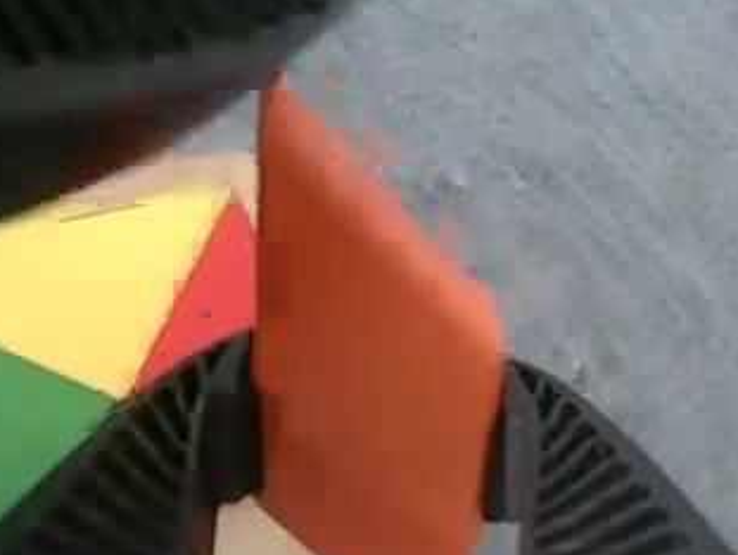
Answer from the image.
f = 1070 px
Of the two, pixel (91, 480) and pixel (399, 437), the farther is pixel (399, 437).
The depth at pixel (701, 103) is 368 millimetres.
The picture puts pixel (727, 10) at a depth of 402 millimetres.
